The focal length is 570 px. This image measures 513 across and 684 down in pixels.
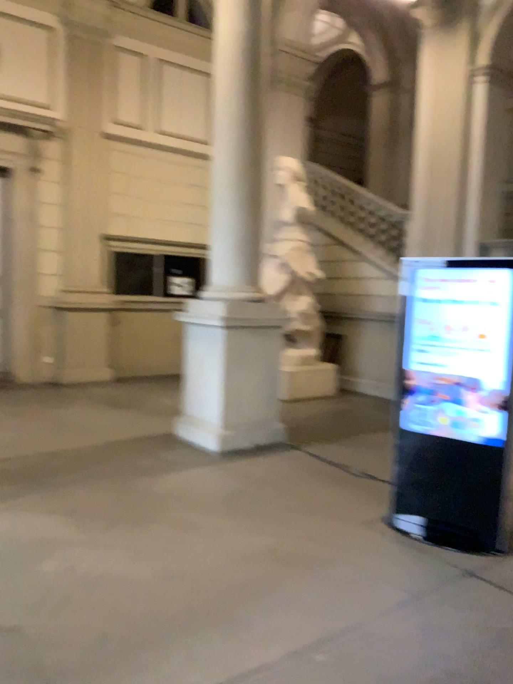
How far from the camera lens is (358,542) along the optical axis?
3.58 metres

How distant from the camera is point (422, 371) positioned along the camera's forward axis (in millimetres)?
3848

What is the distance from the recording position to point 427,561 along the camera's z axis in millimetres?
3379

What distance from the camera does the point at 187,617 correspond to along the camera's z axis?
8.89ft

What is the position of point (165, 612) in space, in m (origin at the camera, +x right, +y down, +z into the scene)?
(-0.44, 1.30, 2.75)

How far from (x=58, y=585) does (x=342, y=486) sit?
237cm

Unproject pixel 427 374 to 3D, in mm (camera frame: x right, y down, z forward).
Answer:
(1135, 228, 3824)

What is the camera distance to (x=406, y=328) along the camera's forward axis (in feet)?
12.8

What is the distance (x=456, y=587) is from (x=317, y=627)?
90 centimetres

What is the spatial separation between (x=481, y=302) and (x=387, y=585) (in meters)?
1.80

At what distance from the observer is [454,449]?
12.1 feet

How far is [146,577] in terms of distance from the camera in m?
3.06

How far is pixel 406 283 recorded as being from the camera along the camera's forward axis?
153 inches

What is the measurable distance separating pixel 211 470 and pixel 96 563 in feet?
5.92

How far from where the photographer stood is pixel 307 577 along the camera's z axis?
3131 mm

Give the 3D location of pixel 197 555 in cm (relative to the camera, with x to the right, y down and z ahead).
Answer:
(-35, 125, 333)
